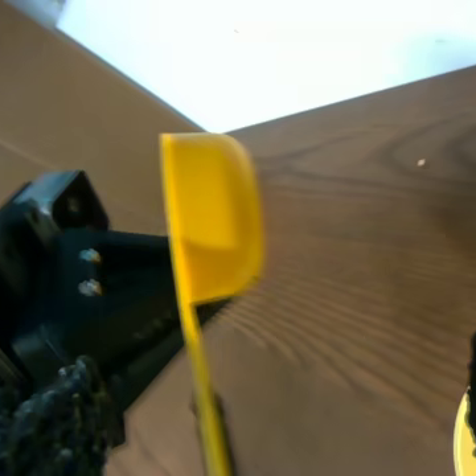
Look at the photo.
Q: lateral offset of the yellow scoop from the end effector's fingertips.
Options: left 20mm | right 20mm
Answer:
left 20mm
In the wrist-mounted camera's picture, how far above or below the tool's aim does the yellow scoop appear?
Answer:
Up 18mm
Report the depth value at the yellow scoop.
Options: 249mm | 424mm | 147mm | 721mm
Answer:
147mm
